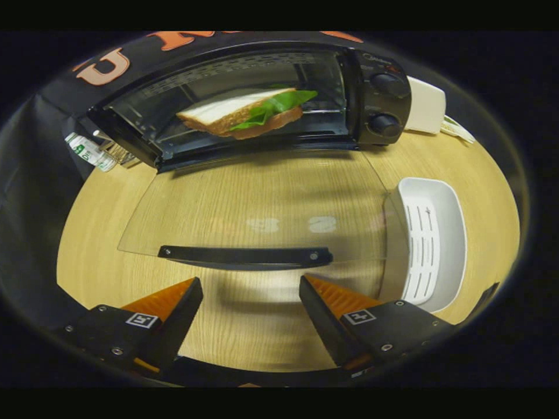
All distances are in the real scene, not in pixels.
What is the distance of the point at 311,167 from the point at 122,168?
0.49 meters

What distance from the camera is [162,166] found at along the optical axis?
0.26m

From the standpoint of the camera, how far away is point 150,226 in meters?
0.24

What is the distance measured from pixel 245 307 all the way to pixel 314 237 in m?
0.11

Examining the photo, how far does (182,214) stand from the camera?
0.24 metres

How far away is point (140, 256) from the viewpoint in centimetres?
21.1

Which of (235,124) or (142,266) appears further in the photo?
(142,266)

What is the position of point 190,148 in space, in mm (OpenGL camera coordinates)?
(-133, 110, -258)

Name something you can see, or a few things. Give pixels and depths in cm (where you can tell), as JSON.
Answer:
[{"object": "glass door", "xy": [257, 215]}, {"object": "wooden table", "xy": [104, 256], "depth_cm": 22.4}, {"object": "sandwich", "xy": [239, 113], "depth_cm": 14.0}, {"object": "door handle", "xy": [246, 256]}, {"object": "knobs", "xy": [384, 124], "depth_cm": 15.8}, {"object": "whole toaster oven", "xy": [257, 93]}]

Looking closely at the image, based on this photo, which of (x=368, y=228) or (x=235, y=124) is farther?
(x=368, y=228)

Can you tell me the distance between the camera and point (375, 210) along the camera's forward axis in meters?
0.19

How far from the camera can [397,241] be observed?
0.477ft

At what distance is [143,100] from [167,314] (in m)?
0.31

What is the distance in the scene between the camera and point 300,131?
220 mm

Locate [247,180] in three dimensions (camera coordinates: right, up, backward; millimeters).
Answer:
(-40, 43, -242)

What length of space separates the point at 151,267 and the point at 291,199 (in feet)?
0.68

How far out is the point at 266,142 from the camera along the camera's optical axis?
0.749 feet

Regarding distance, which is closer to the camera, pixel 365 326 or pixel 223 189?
pixel 365 326
